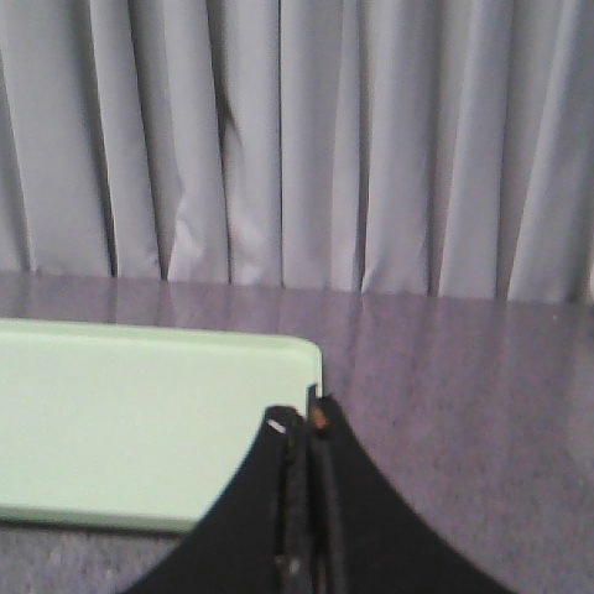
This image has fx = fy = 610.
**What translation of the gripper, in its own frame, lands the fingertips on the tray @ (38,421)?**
left by 17.0 cm, down by 15.5 cm, forward by 24.5 cm

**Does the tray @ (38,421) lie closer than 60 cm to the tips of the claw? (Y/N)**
Y

